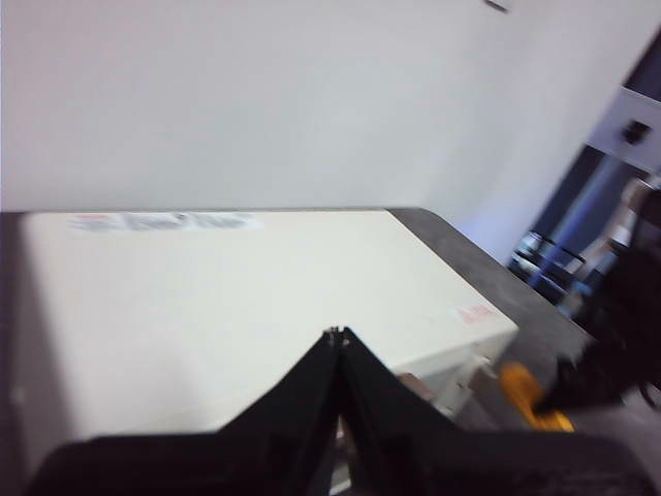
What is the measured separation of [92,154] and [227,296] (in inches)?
16.65

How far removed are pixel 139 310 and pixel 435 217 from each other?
0.84 metres

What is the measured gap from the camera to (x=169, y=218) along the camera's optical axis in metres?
0.37

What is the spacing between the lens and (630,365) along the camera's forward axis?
34.2 cm

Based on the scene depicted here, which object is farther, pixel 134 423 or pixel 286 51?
pixel 286 51

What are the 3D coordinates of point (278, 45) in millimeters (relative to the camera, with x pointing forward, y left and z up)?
(661, 84, 285)

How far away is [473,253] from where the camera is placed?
95.1cm

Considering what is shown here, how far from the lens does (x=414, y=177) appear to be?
99.3cm

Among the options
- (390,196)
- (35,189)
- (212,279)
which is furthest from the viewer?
(390,196)

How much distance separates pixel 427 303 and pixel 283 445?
13.60 inches

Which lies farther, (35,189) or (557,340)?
(557,340)

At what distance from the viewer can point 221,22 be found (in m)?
0.60

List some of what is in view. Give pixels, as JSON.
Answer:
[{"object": "corn", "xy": [526, 391]}]

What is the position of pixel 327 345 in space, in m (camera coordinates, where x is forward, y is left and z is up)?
(0.116, 0.003, -0.024)

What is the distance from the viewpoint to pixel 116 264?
1.009 ft

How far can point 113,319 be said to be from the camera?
0.27 m

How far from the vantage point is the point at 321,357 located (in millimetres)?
109

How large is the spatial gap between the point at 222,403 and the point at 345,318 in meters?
0.12
